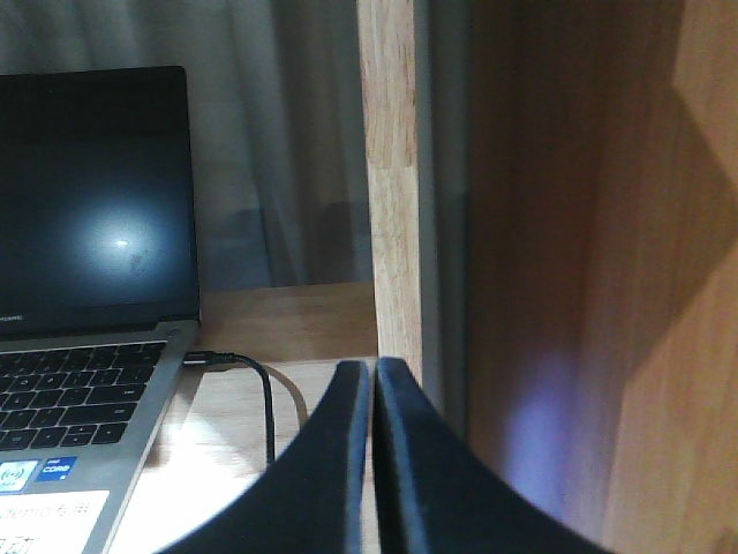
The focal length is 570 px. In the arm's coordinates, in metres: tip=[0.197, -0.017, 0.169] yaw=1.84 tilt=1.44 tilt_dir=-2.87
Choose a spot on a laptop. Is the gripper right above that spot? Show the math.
Laptop: at (81, 289)
Where the gripper would land: below the picture
Gap right in the picture ≈ -0.240 m
Gap up in the picture ≈ 0.320 m
Picture right, in the arm's axes = (cos(yaw), sin(yaw)) = (cos(1.84), sin(1.84)) = (-0.266, 0.964)
Picture up, in the arm's axes = (-sin(yaw), cos(yaw)) = (-0.964, -0.266)
Move = gap right × picture right + gap up × picture up = -0.240 × (-0.266, 0.964) + 0.320 × (-0.964, -0.266) = (-0.245, -0.316) m
New position = tip + move = (0.197, -0.017) + (-0.245, -0.316) = (-0.048, -0.333) m
Length of the move = √((-0.245)² + (-0.316)²) = 0.400 m
Lined up (within 0.02 m)? 0.400 ≥ 0.02, so no
